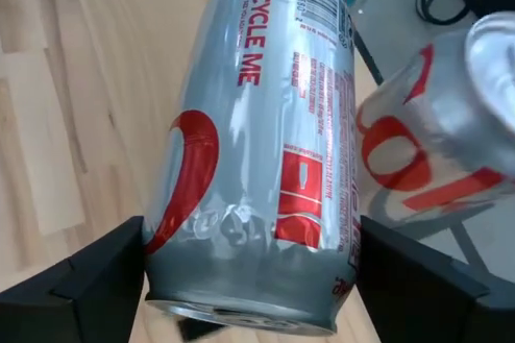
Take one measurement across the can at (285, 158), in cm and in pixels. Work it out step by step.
True span ≈ 5.4 cm
Endpoints: (168, 158), (354, 158)
Span in the image = 354 - 168 = 186 px
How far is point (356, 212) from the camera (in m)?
0.09
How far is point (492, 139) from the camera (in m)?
0.11
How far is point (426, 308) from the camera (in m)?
0.07
